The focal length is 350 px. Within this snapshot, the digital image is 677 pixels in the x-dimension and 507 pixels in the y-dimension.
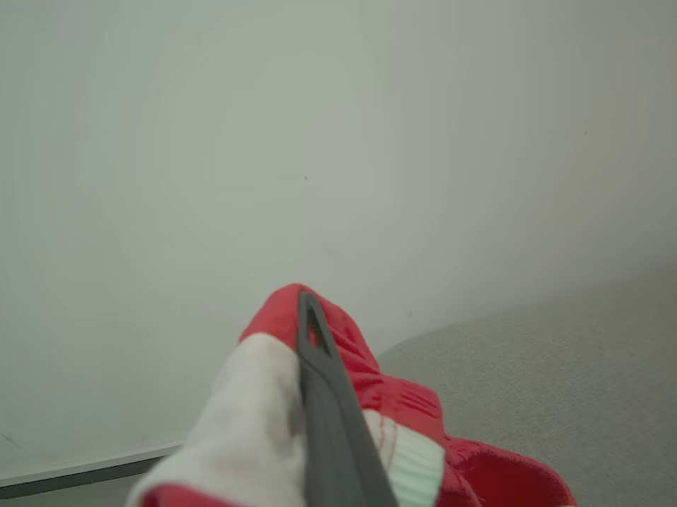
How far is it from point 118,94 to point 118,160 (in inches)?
4.50

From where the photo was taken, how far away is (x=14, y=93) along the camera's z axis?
567mm

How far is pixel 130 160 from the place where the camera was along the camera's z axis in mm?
622

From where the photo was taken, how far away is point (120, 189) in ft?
2.069

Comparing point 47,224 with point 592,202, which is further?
point 592,202

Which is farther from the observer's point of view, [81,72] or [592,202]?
[592,202]

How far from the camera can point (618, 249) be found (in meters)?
0.775

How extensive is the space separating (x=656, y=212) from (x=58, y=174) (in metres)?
1.203

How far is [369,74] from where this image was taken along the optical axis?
643 mm

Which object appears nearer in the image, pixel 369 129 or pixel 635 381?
pixel 635 381

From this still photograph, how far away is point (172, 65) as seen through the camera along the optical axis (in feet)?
1.958

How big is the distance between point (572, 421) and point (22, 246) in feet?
3.005

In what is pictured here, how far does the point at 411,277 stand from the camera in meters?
0.740

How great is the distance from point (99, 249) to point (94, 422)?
1.429 ft

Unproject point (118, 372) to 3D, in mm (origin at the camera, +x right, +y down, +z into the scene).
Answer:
(-498, 268, 709)

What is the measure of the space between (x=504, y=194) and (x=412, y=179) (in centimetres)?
18.5

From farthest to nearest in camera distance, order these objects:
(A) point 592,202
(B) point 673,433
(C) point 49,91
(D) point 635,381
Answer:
(A) point 592,202 → (C) point 49,91 → (D) point 635,381 → (B) point 673,433

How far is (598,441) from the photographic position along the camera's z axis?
0.269 metres

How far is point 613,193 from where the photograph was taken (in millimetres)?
745

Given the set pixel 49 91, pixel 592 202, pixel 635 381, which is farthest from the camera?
pixel 592 202

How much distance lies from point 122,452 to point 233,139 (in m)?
0.793

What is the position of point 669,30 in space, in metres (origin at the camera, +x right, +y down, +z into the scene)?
(0.607, -0.409, 0.683)

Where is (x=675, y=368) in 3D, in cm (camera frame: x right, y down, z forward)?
(29.1, 10.0, 30.9)
